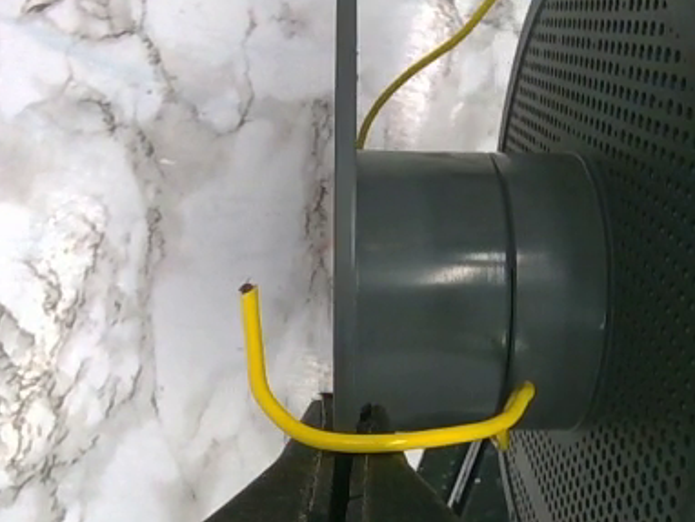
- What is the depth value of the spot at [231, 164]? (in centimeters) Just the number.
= 34.7
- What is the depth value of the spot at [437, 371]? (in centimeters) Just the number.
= 16.4
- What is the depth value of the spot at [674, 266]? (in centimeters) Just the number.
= 13.2
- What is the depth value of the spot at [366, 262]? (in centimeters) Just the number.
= 15.9
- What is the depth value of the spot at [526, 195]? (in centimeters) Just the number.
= 17.0
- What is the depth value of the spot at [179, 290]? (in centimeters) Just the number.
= 34.6
